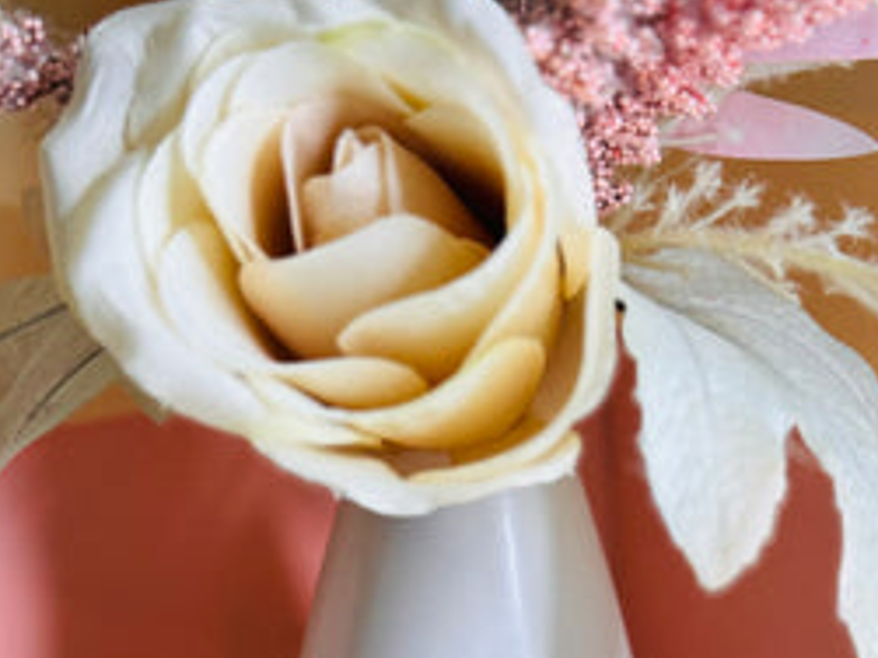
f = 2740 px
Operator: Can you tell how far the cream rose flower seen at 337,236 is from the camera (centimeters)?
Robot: 46.6 centimeters
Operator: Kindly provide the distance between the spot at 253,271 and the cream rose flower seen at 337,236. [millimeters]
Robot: 17 millimeters
